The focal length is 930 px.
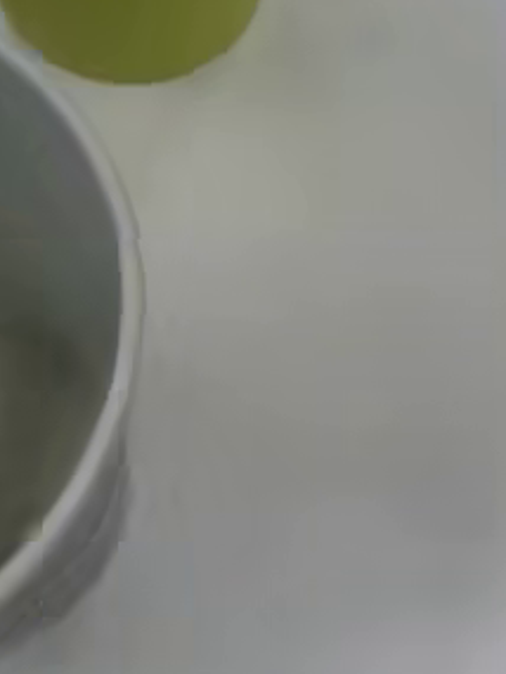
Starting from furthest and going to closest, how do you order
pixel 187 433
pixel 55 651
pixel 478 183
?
pixel 478 183
pixel 187 433
pixel 55 651

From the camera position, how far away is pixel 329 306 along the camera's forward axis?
50.1cm

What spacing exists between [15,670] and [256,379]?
0.182m

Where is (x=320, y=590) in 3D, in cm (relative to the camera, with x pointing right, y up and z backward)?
(3.3, -12.3, -44.4)

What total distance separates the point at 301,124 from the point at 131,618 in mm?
290

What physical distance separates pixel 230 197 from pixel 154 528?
18.8 centimetres

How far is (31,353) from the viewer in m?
0.472

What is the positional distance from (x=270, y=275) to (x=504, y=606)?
0.211 meters

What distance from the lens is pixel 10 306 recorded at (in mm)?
446

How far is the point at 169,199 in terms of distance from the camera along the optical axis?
0.521 metres

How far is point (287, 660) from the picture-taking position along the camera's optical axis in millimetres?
431

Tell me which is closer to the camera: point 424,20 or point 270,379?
point 270,379

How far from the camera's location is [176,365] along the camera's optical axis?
485 mm

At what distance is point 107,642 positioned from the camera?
17.01 inches

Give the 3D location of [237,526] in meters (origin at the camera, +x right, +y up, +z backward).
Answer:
(-0.007, -0.094, -0.455)

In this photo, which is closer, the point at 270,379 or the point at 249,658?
the point at 249,658

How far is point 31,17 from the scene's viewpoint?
1.687 ft

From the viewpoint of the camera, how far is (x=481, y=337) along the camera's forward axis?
498 mm

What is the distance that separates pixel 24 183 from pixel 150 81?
23.7 cm

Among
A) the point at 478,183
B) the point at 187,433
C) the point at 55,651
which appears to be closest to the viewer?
the point at 55,651

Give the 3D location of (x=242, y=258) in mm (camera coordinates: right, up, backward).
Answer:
(-5, 42, -509)

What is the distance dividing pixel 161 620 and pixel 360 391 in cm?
15.3

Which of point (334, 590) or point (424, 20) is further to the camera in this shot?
point (424, 20)
